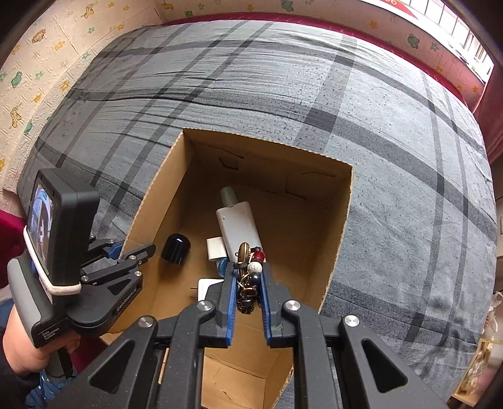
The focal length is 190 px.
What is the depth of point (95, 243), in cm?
16.1
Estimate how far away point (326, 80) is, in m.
0.352
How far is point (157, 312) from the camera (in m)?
0.261
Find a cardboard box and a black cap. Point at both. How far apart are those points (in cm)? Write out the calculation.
Cardboard box: at (297, 192), depth: about 27.2 cm
Black cap: at (177, 246), depth: about 25.6 cm
Gap in the image plane: about 18.6 cm
Depth gap = 27.2 - 25.6 = 1.6 cm
Total distance = sqrt(gap in the image plane^2 + depth gap^2) = sqrt(18.6^2 + 1.6^2) = 18.7 cm
